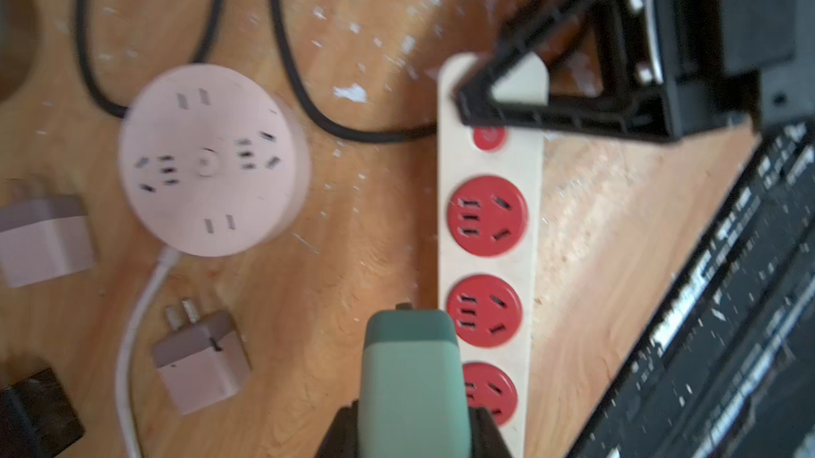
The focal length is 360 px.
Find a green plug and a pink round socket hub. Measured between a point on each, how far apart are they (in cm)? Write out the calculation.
Green plug: pixel (410, 356), depth ≈ 8.7 cm
Pink round socket hub: pixel (214, 161), depth ≈ 19.8 cm
Offset in the image plane ≈ 12.5 cm
Depth offset = 19.8 − 8.7 = 11.1 cm
Straight-line distance = √(offset in the image plane² + depth offset²) = √(12.5² + 11.1²) = 16.7 cm
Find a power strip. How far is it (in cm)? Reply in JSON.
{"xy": [487, 215], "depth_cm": 16.6}
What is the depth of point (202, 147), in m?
0.198
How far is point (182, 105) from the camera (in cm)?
19.7
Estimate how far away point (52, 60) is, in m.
0.226
